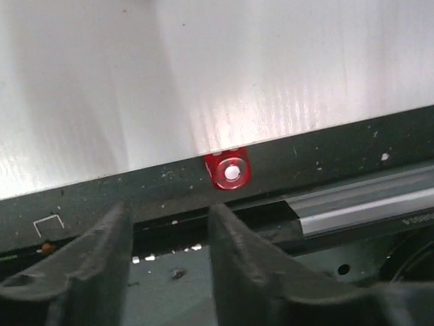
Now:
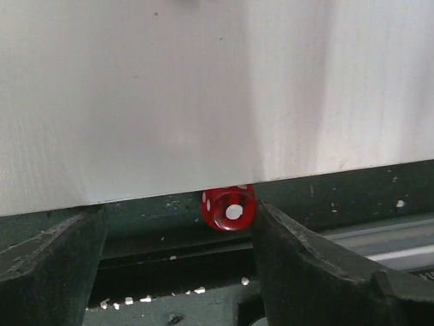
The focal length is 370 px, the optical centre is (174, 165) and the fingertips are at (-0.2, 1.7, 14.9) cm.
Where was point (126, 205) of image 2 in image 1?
[128, 178]
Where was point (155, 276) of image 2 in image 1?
[158, 238]
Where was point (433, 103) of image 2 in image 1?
[395, 58]
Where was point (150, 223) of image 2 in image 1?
[151, 193]
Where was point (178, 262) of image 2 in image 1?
[178, 225]
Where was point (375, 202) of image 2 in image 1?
[359, 157]
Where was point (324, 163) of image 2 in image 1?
[295, 125]
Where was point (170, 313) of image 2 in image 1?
[173, 269]
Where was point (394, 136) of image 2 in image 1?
[360, 93]
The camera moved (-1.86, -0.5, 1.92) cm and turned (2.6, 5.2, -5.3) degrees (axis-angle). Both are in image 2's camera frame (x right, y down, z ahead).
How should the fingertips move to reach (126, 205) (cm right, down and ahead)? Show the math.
Same point in image 1: (128, 178)
Lens distortion: small
Without the rotation = (128, 178) rotated by (-2.6, -5.2, 5.3) degrees = (91, 189)
Disparity in x = 91 - 126 = -35 px
Pixels from centre = 91 - 174 = -83 px
Depth = (focal length * move right - pixels from centre * move ahead) / disparity = (370 * (-1.86) - (-83) * 1.92) / (-35) = (-688.2 - (-159.36)) / (-35) = -528.84 / (-35) = 15.1 cm
Right of the camera = (x - centre x) * depth / focal length = (126 - 174) * 15.1 / 370 = -2.0 cm
Down from the camera = (y - centre y) * depth / focal length = (205 - 165) * 15.1 / 370 = 1.6 cm
From the fingertips = (right, down, depth) - fingertips = (-2.0, 1.6, 15.1) - (-0.2, 1.7, 14.9) = (-1.8, -0.1, 0.2) cm
Would the fingertips close on that exact spot? yes
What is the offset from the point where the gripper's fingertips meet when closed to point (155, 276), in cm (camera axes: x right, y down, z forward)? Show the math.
Same point in image 1: (158, 238)
Lens distortion: small
Without the rotation = (158, 238) rotated by (-2.6, -5.2, 5.3) degrees = (116, 253)
Disparity in x = 116 - 155 = -39 px
Pixels from centre = 116 - 174 = -58 px
Depth = (focal length * move right - pixels from centre * move ahead) / disparity = (370 * (-1.86) - (-58) * 1.92) / (-39) = (-688.2 - (-111.36)) / (-39) = -576.84 / (-39) = 14.8 cm
Right of the camera = (x - centre x) * depth / focal length = (155 - 174) * 14.8 / 370 = -0.8 cm
Down from the camera = (y - centre y) * depth / focal length = (276 - 165) * 14.8 / 370 = 4.4 cm
From the fingertips = (right, down, depth) - fingertips = (-0.8, 4.4, 14.8) - (-0.2, 1.7, 14.9) = (-0.6, 2.7, -0.1) cm
Would the fingertips close on that exact spot? maybe
